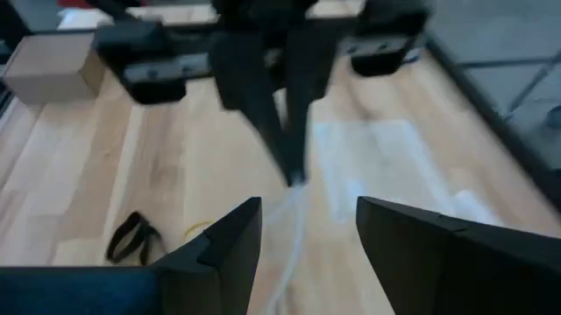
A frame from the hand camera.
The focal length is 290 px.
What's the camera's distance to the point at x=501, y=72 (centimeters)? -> 180cm.
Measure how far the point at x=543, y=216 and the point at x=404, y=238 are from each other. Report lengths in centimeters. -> 40cm.
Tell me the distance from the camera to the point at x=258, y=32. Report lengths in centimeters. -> 15cm.
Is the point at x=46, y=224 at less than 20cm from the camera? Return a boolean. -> False
